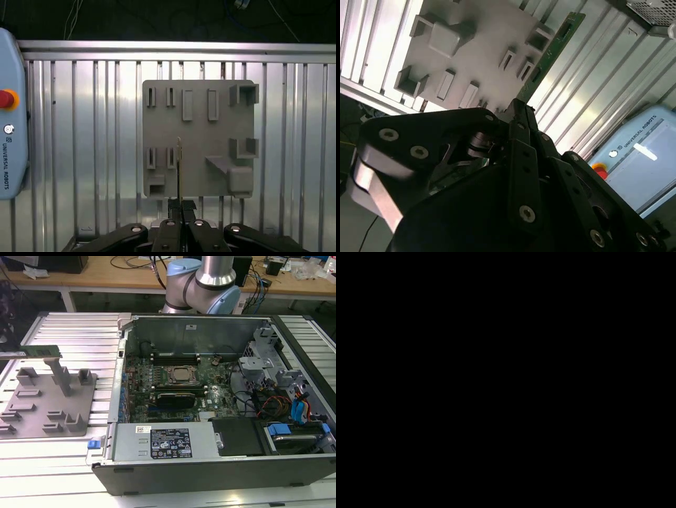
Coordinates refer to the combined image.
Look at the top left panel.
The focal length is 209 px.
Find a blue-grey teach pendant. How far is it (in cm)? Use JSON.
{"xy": [11, 115], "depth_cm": 35.1}
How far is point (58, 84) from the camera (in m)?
0.385
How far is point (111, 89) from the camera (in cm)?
38.9
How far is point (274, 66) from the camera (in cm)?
39.4
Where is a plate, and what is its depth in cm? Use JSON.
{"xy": [199, 132], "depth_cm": 38.6}
